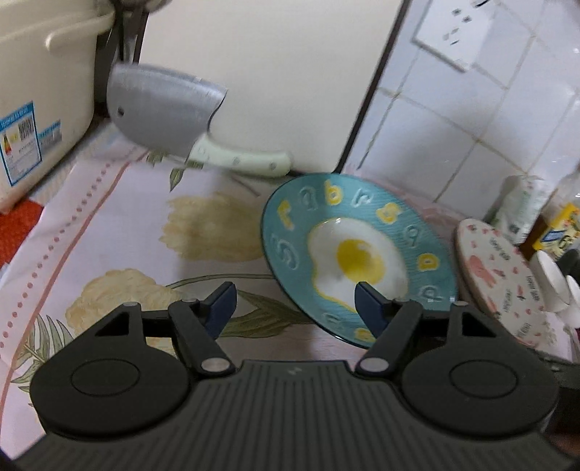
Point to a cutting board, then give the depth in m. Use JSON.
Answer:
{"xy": [272, 72], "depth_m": 0.252}

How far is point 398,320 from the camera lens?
83 mm

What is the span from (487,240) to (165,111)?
0.461 m

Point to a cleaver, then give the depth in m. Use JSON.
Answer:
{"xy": [170, 116], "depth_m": 0.265}

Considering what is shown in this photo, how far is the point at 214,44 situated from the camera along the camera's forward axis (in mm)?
232

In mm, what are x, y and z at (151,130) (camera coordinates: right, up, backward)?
(-162, 107, -270)

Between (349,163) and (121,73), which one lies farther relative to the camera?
(349,163)

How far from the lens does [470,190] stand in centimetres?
38.3

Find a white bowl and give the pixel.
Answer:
(549, 286)

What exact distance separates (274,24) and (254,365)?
0.933 feet

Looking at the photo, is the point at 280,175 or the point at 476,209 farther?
the point at 476,209

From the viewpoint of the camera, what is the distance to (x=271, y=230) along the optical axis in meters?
0.217

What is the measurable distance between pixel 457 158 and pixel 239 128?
315mm

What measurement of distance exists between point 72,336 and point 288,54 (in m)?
0.311

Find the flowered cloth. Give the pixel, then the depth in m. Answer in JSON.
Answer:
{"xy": [109, 232], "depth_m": 0.191}

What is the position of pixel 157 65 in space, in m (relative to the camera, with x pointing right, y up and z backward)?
(-0.154, 0.180, -0.242)

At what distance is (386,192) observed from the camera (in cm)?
30.1

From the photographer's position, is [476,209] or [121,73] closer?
[121,73]

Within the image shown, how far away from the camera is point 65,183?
0.661ft

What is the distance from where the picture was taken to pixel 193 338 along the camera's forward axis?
2.83 inches

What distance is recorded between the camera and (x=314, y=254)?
0.788 feet
